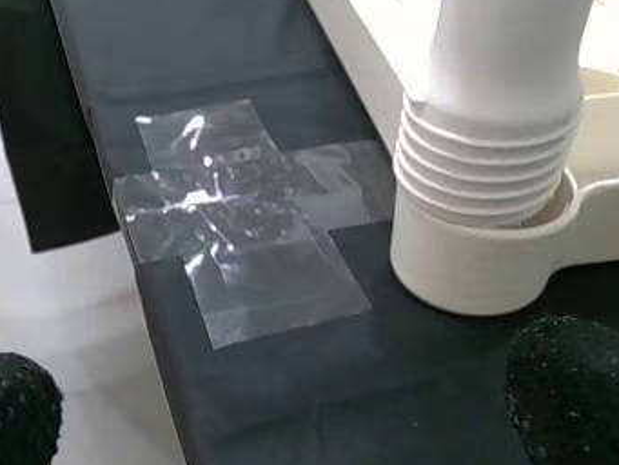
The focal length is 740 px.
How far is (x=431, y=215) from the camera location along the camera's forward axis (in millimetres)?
241

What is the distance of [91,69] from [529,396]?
344mm

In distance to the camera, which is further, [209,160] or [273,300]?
[209,160]

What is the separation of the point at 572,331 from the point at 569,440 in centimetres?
1.4

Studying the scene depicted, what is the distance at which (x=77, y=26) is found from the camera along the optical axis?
43.0 centimetres

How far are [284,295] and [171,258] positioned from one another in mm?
49

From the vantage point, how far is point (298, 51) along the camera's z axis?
0.397 m

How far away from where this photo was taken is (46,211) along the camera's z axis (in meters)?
0.996

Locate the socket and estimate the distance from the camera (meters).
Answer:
[492,240], 0.232 meters

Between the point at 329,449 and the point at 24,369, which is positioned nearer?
the point at 24,369

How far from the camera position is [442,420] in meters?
0.211

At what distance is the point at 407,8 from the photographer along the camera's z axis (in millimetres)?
407

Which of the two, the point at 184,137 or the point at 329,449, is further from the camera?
the point at 184,137

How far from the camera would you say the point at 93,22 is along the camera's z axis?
429 mm

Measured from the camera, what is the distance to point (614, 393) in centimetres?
8.2

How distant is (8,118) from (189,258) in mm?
728

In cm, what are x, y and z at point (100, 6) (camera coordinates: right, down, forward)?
(-12.5, -13.4, 44.5)

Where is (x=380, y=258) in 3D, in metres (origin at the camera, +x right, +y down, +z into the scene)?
(0.025, 0.010, 0.270)
